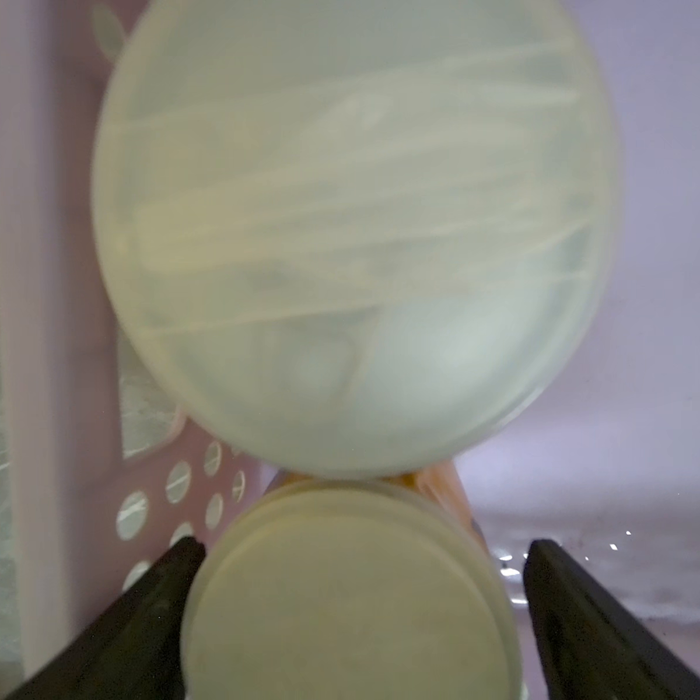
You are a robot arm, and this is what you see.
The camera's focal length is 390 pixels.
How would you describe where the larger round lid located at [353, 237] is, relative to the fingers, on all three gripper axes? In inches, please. It's 0.0 inches left, 3.0 inches up and 0.3 inches back.
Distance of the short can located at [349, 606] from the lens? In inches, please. 2.7 inches.
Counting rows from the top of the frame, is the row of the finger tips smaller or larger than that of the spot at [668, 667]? The row number is smaller for the finger tips.
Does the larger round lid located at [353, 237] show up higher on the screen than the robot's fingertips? Yes.
